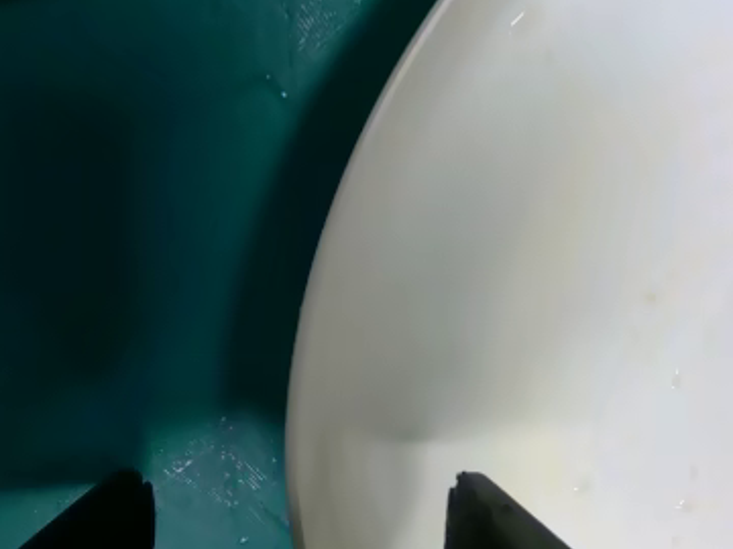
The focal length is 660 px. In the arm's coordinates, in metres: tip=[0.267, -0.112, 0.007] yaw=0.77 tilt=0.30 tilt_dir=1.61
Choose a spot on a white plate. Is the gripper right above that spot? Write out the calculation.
White plate: pixel (652, 143)
Where the gripper would land: (285, 478)
Gap right in the image ≈ 0.060 m
Gap up in the image ≈ 0.050 m
Image right, in the arm's axes = (cos(yaw), sin(yaw)) = (cos(0.77), sin(0.77)) = (0.718, 0.696)
Image up, in the arm's axes = (-sin(yaw), cos(yaw)) = (-0.696, 0.718)
Move = gap right * image right + gap up * image up = 0.060 * (0.718, 0.696) + 0.050 * (-0.696, 0.718) = (0.008, 0.078) m
New position = tip + move = (0.267, -0.112) + (0.008, 0.078) = (0.275, -0.034) m
Distance to move = sqrt(0.008^2 + 0.078^2) = 0.078 m
Lined up (within 0.02 m)? 0.078 >= 0.02, so no
